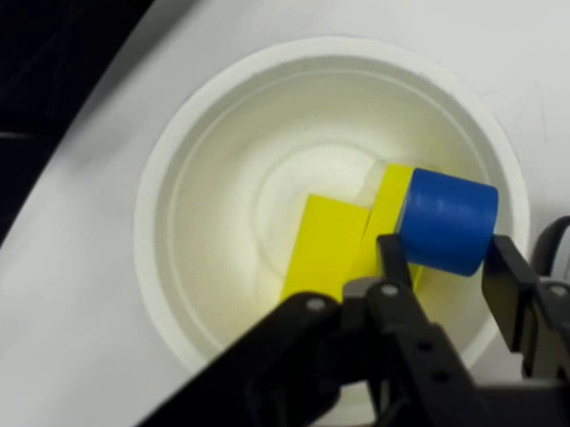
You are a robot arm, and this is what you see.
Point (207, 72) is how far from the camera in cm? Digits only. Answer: 24.1
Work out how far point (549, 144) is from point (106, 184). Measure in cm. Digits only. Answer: 21.8
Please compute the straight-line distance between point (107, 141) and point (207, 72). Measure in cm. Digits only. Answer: 5.6
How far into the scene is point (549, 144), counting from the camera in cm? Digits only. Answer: 24.3
